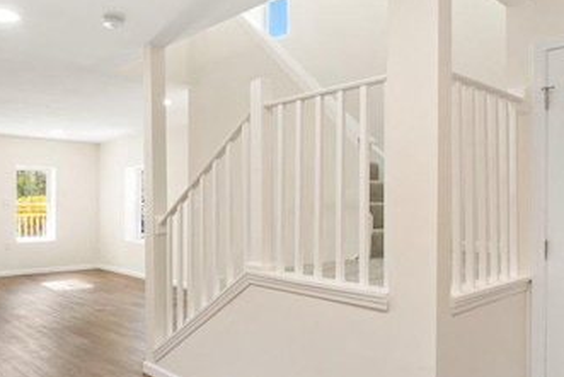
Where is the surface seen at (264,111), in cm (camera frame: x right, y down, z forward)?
(-10, -38, 258)

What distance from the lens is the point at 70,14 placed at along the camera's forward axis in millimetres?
2978

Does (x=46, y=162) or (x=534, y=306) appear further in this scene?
(x=46, y=162)

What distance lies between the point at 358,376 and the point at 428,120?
1.08m

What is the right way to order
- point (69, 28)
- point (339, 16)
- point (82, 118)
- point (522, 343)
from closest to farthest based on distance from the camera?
point (522, 343)
point (69, 28)
point (339, 16)
point (82, 118)

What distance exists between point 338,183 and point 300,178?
0.29m

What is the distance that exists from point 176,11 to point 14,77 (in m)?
2.33

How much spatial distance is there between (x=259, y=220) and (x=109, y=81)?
110 inches

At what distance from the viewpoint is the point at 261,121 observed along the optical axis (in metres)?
2.57

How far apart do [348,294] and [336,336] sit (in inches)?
8.5

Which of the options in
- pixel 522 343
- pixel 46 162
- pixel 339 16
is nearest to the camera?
pixel 522 343

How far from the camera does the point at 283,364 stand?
2.37 m

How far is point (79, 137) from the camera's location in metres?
8.25

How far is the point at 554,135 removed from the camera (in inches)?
98.3

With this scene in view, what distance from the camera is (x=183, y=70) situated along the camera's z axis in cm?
472

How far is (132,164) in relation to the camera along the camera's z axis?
26.7ft

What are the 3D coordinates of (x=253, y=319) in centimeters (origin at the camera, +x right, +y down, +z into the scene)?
(-16, 71, 255)

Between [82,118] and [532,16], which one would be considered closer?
[532,16]

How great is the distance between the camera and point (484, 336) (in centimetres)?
215

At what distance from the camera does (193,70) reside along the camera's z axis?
473cm

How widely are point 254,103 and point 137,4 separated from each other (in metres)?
0.93

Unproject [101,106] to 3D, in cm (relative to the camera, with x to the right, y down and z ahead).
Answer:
(-215, -95, 575)

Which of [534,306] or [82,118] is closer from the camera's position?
[534,306]
